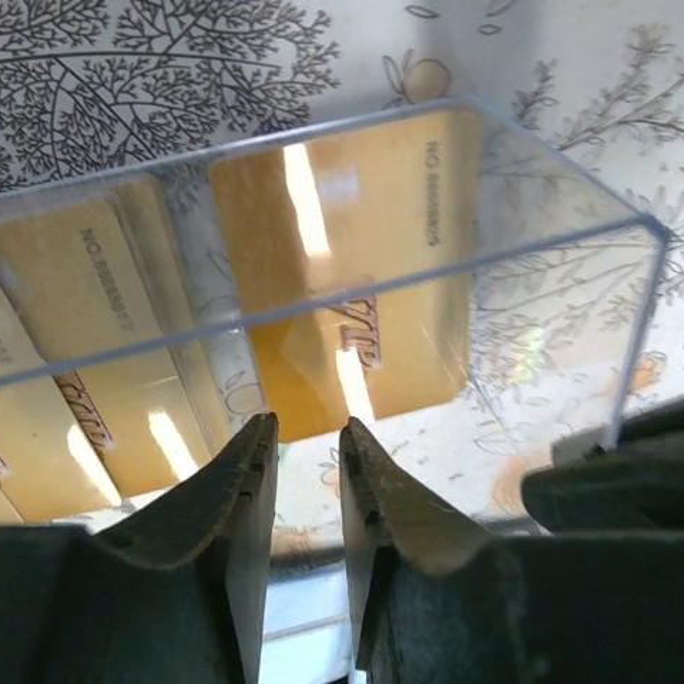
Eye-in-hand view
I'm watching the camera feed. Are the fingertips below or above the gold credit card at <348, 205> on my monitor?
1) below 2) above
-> 1
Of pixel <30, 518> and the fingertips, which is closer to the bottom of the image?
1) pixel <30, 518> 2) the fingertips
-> 1
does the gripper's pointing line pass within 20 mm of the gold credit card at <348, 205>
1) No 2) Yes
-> 1
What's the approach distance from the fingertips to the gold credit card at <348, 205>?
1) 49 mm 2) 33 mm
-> 2
